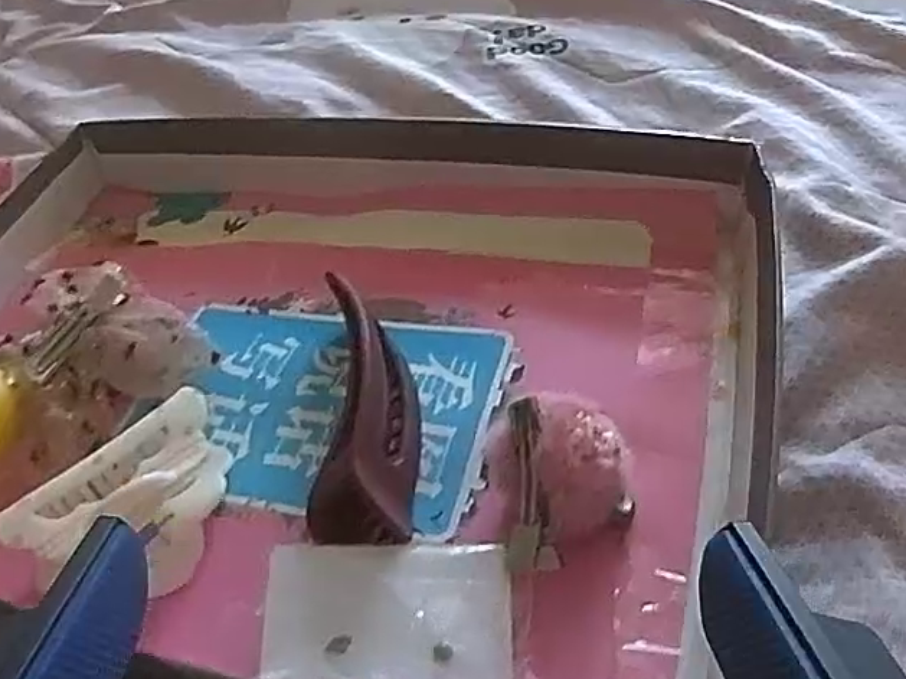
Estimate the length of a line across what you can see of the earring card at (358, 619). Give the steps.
True span ≈ 6.4 cm
Edge pixels: (262, 619), (512, 619)
Span in the image = 512 - 262 = 250 px
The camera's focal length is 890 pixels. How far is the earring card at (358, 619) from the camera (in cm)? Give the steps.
Distance from the camera = focal length × true span / span in the image = 890 × 6.4 / 250 = 22.8 cm
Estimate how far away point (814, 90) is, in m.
0.380
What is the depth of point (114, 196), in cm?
40.3
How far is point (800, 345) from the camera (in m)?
0.266
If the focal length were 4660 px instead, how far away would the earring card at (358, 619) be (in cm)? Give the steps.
Distance from the camera = focal length × true span / span in the image = 4660 × 6.4 / 250 = 119.3 cm
